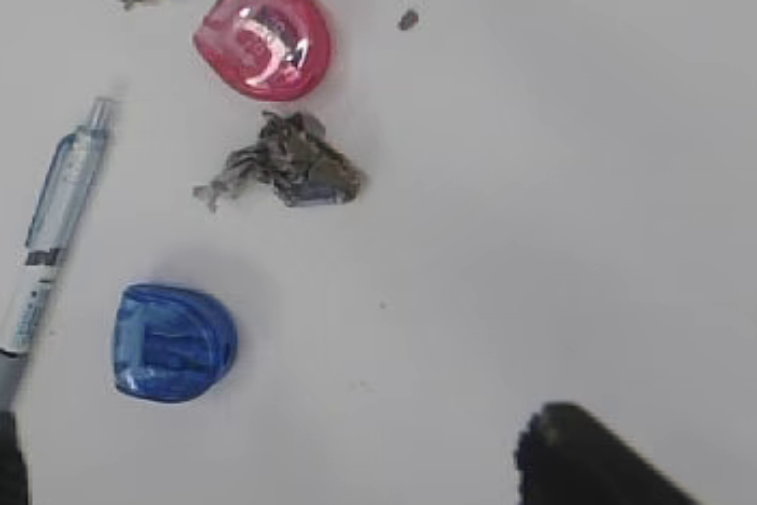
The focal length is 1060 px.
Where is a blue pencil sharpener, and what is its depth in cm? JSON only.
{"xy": [175, 333], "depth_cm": 34.7}
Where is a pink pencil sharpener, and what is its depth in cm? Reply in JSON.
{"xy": [266, 35], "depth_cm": 33.0}
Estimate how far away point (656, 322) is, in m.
0.32
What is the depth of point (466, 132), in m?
0.33
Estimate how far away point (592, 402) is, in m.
0.33
